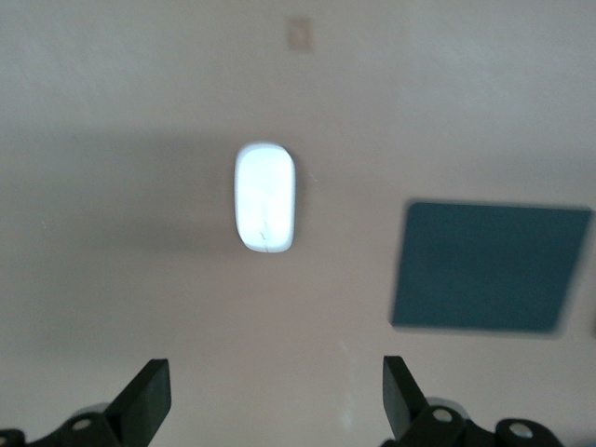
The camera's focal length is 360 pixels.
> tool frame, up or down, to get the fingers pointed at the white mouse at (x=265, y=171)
up
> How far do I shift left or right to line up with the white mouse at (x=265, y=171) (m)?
left 0.026 metres
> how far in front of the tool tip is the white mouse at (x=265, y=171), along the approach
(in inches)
8.4 inches
